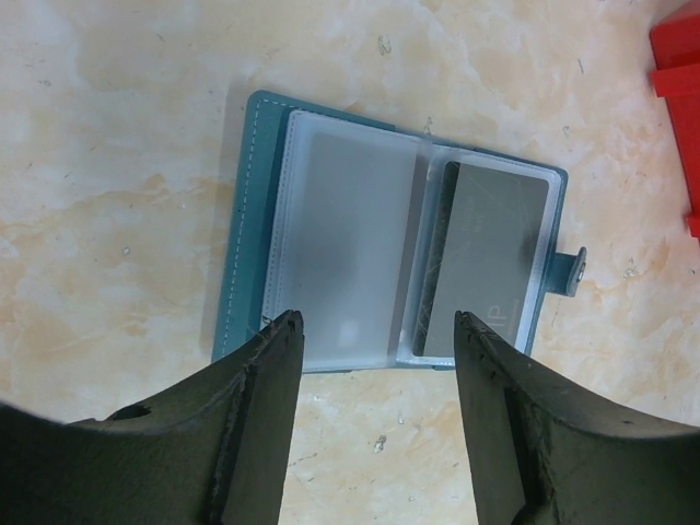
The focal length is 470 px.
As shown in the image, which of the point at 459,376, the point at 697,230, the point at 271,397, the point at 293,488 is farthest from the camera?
the point at 697,230

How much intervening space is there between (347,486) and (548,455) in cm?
17.6

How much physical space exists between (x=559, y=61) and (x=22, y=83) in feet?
0.706

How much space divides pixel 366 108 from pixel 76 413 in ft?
0.515

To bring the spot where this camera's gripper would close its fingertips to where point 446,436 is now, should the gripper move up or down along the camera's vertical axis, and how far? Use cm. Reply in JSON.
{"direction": "down", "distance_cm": 6.9}

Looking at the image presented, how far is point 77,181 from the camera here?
16.0cm

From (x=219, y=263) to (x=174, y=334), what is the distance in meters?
0.031

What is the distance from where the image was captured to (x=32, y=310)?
0.162 m

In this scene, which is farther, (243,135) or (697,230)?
(697,230)

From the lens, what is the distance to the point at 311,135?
0.167 metres

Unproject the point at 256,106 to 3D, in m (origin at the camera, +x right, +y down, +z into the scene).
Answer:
(-0.032, -0.053, 0.162)

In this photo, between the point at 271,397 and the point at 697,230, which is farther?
the point at 697,230

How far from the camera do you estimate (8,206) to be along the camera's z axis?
0.155 m

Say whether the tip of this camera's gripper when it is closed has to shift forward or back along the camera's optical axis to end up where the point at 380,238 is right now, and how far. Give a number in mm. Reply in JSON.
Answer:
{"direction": "forward", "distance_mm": 38}

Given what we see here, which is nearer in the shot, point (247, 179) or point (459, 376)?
point (459, 376)

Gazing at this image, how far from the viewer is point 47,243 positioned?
0.160 m

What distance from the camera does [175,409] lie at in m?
0.074

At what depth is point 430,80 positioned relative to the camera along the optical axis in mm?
197

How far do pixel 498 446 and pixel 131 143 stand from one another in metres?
0.147

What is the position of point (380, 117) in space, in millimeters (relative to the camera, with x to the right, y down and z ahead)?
(12, -59, 192)

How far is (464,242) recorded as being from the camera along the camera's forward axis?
20.2 cm

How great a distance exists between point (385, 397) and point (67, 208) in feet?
0.486

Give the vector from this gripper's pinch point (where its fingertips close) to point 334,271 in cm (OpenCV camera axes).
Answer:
(-1.5, -1.6, 3.3)

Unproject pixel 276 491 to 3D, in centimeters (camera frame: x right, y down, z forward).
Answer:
(-1.7, 5.4, 11.2)

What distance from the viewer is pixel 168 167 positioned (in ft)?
0.553

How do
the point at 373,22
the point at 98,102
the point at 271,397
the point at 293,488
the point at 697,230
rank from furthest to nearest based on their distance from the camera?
the point at 697,230 > the point at 293,488 > the point at 373,22 > the point at 98,102 > the point at 271,397

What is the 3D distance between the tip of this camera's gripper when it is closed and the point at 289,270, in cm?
4.3
